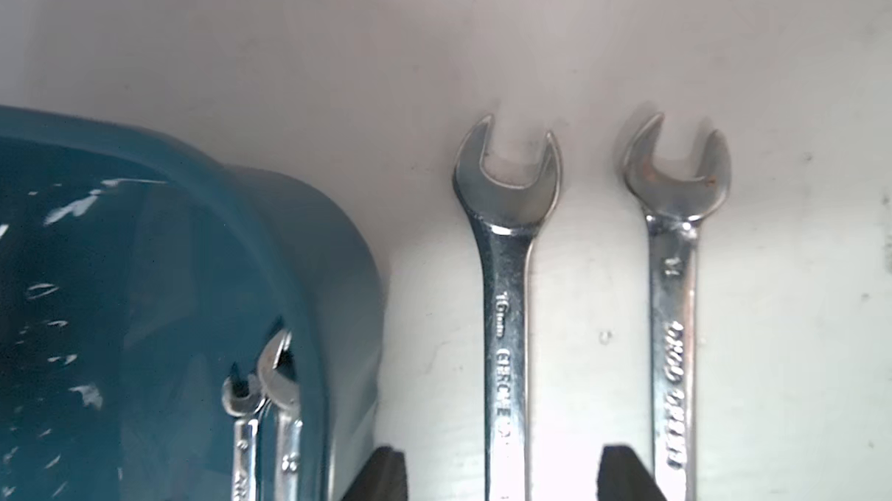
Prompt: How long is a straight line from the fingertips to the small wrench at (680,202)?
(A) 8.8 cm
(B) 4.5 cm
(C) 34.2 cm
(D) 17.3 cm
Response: A

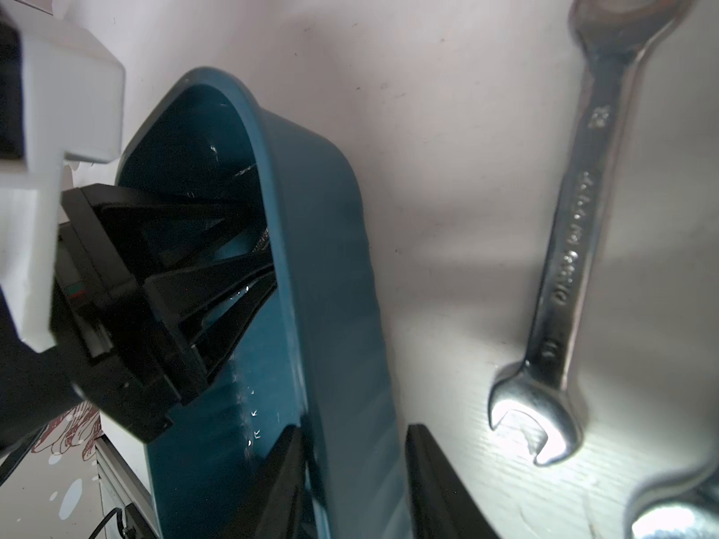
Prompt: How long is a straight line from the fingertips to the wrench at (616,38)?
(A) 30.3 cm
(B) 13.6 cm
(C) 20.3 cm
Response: B

